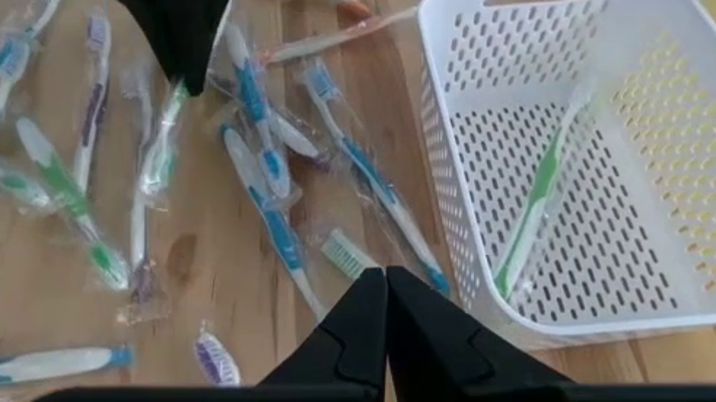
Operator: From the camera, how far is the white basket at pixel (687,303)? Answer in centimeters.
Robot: around 25.5 centimeters
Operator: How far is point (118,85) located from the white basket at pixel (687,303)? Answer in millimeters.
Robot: around 387 millimeters
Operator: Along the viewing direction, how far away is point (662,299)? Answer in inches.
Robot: around 10.1 inches
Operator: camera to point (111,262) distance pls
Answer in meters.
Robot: around 0.242 meters
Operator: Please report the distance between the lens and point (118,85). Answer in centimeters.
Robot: around 34.0 centimeters
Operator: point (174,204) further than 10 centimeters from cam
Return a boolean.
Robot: true
